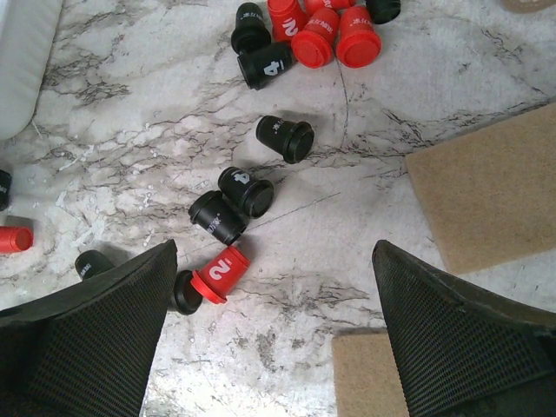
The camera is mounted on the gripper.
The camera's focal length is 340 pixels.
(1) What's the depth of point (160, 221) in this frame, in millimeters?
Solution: I'd say 320 millimeters.
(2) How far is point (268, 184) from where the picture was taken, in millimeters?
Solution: The depth is 277 millimeters.
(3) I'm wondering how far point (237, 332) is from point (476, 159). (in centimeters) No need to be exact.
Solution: About 24 centimeters, straight-line.
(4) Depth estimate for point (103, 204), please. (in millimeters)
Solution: Somewhere near 338 millimeters.
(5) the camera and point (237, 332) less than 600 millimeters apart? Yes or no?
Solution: yes
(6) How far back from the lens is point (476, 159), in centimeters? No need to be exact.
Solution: Depth: 26 centimeters.
